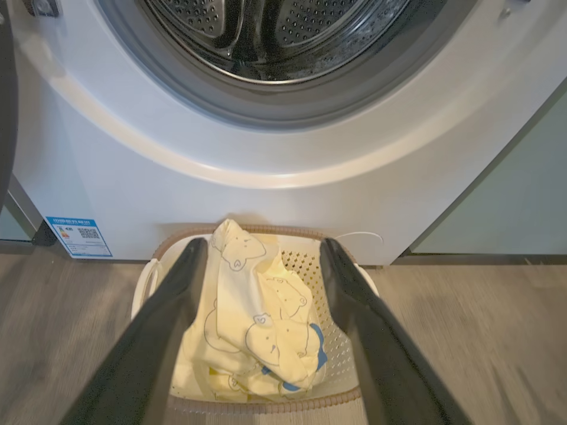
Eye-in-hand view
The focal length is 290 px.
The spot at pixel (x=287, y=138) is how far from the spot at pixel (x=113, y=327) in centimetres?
40.5 centimeters
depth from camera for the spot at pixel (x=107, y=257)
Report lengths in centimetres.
47.9 centimeters from the camera.
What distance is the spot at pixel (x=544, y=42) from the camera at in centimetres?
Its depth is about 26.2 centimeters.
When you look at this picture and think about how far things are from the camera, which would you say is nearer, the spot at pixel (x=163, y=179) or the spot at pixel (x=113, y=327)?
The nearer one is the spot at pixel (x=163, y=179).
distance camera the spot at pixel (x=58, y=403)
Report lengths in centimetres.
Looks like 37.4 centimeters.
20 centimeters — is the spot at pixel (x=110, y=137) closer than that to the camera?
no
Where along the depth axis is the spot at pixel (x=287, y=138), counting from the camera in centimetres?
That's 34.4 centimeters.
